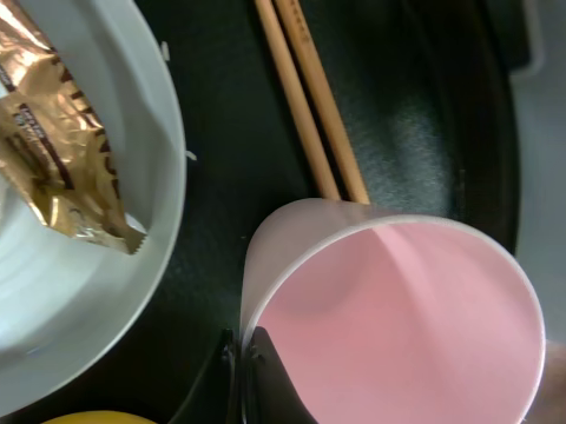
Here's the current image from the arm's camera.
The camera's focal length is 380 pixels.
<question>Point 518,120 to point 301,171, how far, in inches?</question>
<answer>~4.1 inches.</answer>
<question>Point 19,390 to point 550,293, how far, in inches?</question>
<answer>~10.2 inches.</answer>
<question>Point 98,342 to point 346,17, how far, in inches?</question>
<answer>~6.7 inches.</answer>
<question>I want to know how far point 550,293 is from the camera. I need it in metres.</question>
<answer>~0.221 metres.</answer>
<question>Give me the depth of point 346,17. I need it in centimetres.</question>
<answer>~17.0 centimetres.</answer>
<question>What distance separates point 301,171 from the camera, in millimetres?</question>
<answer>~175 millimetres.</answer>
